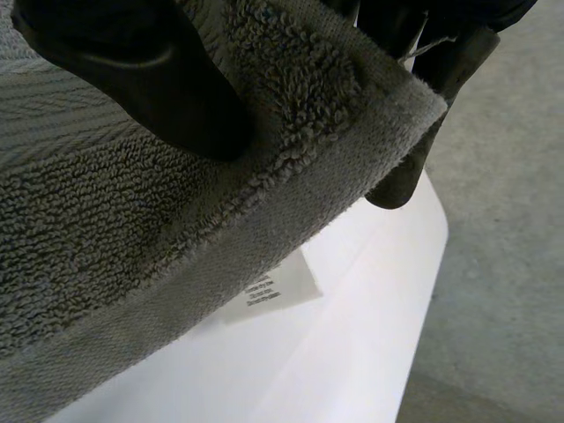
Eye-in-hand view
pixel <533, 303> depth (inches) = 24.4
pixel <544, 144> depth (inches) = 19.8
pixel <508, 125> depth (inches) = 20.4
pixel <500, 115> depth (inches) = 20.3
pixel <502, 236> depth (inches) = 23.4
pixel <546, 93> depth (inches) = 18.8
